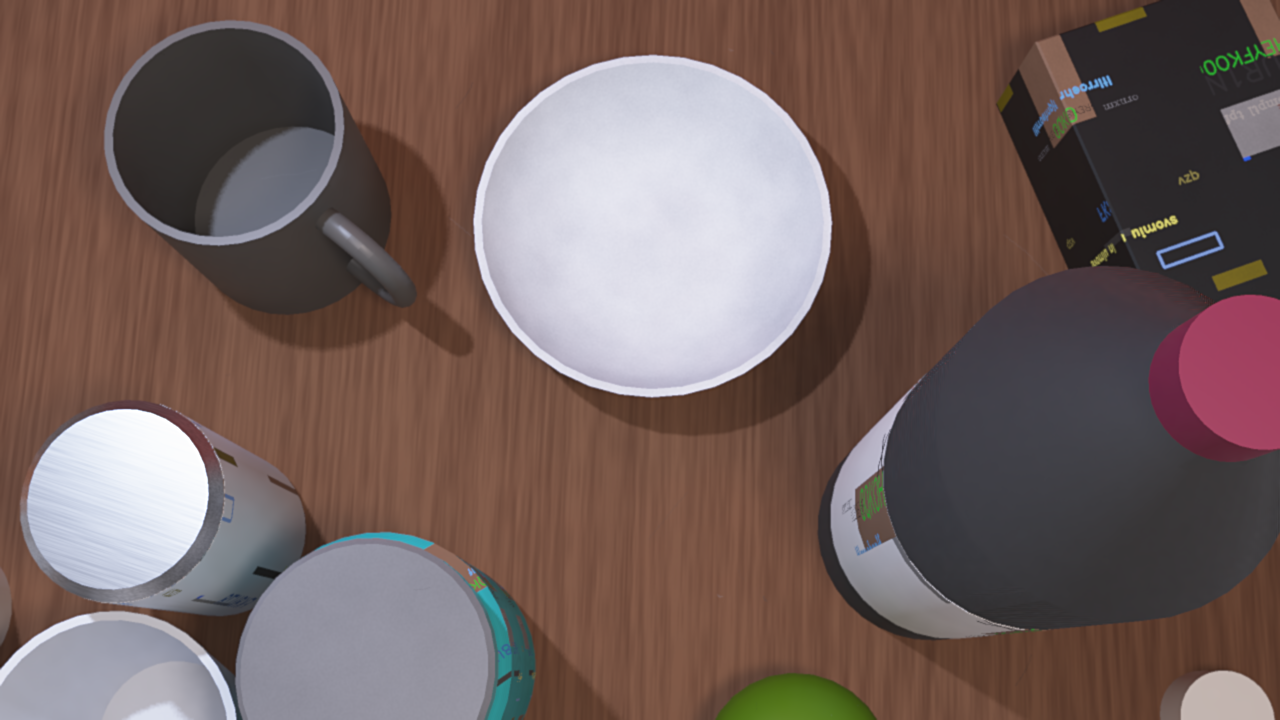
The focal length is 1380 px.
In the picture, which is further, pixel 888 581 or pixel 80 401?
pixel 80 401

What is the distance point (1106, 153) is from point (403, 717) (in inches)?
13.17

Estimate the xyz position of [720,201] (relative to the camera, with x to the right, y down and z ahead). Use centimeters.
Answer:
(3.4, -6.8, 59.2)

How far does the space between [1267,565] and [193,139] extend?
18.55 inches

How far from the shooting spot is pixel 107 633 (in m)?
0.498

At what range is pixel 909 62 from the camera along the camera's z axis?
610mm

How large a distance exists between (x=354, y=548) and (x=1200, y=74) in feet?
1.211

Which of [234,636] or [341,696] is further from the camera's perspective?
[234,636]

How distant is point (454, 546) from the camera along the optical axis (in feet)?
1.850

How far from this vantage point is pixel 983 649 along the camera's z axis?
1.822 ft

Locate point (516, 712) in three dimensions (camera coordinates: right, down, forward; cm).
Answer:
(-4.4, 12.6, 49.5)

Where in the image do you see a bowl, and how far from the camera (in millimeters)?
(652, 226), 589 millimeters

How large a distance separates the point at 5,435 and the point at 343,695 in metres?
0.240

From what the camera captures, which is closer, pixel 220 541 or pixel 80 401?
pixel 220 541

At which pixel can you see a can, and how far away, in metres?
[158,512], 0.445 metres

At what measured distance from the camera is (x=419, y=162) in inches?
23.61

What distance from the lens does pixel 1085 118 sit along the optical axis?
0.538 meters

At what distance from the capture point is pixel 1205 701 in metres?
0.530

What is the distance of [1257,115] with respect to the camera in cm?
53.8
